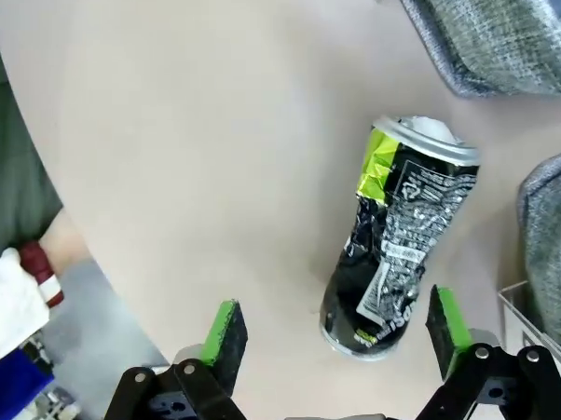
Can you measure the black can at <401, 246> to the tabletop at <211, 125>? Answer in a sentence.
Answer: My estimate is 5.3 inches.
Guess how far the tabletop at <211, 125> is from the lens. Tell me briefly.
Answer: Close to 8.1 inches.
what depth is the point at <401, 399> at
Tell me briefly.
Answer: Estimated at 10.1 inches.
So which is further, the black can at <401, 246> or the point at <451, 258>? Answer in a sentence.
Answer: That's the point at <451, 258>.
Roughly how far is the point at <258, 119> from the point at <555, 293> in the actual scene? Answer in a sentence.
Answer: It comes to 7.6 inches.
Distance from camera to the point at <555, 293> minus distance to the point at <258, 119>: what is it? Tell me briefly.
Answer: Roughly -2.7 inches.
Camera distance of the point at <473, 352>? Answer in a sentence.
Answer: That's 3.3 inches.
